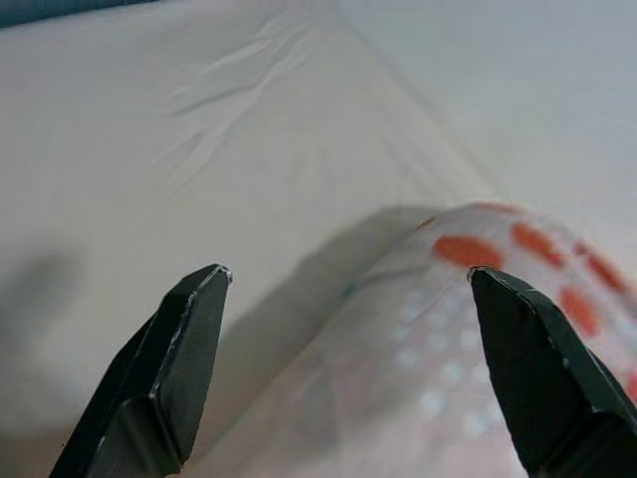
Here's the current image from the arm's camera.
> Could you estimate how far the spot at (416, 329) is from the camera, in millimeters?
Around 258 mm.
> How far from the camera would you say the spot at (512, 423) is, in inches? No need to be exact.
Estimated at 3 in.
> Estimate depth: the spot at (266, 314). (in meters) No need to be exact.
Its depth is about 0.29 m.
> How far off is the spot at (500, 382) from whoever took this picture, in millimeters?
Looks like 94 mm.
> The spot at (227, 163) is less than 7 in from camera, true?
No
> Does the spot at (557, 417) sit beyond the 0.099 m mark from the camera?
No
